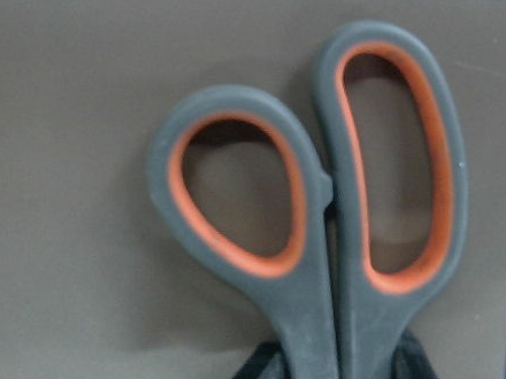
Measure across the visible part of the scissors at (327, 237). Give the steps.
Physical span ≈ 6.9 cm
Endpoints: (245, 293), (462, 149)
Apparent span = sqrt((462 - 245)^2 + (293 - 149)^2) = 260 px
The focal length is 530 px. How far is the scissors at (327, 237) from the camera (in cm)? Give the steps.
Distance = focal length * physical span / apparent span = 530 * 6.9 / 260 = 14.1 cm
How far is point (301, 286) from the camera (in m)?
0.133
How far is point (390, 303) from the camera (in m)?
0.139
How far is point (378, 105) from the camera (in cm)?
14.2
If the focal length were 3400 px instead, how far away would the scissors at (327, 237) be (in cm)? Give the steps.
Distance = focal length * physical span / apparent span = 3400 * 6.9 / 260 = 90.2 cm
